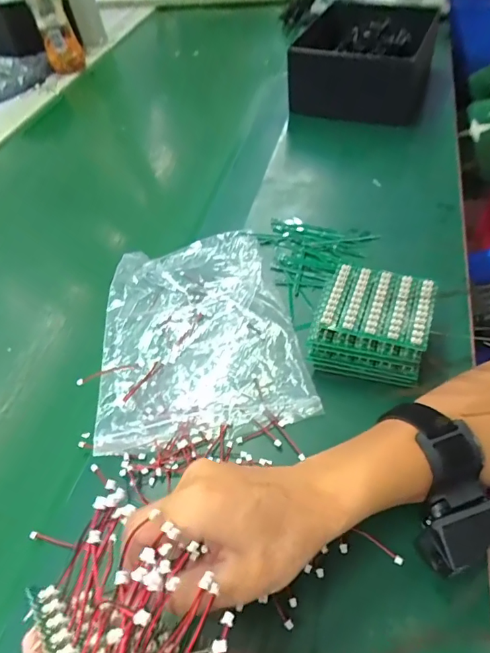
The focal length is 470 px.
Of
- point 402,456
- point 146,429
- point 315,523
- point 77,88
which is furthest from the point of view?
point 77,88

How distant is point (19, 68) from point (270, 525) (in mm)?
1028

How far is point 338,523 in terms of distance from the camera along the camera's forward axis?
0.797ft

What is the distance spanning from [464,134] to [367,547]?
1086 mm

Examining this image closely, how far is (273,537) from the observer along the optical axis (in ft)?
0.749

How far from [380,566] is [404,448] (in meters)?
0.084

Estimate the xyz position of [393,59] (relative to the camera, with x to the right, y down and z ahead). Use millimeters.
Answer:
(205, -359, 647)

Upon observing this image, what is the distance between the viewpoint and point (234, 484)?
0.237 metres

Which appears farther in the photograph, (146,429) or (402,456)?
(146,429)

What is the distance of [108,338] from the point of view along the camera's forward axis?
0.445m

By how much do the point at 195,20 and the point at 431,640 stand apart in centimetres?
150.4

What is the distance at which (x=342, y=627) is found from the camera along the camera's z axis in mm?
264

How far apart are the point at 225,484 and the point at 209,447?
0.404 ft

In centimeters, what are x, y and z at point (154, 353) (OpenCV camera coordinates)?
(-7.9, 2.6, 42.4)

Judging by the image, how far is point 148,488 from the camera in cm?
34.1

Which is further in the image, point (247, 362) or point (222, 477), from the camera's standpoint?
point (247, 362)

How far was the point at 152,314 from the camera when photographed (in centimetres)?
45.9

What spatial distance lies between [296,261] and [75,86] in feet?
2.510

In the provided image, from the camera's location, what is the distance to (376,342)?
35.8cm

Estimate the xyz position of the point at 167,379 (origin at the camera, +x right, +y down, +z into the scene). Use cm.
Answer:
(-6.5, 4.8, 40.5)

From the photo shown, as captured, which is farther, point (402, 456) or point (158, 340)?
point (158, 340)

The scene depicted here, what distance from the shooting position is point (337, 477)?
255 millimetres

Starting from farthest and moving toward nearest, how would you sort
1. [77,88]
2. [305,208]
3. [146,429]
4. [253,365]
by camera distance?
[77,88] → [305,208] → [253,365] → [146,429]
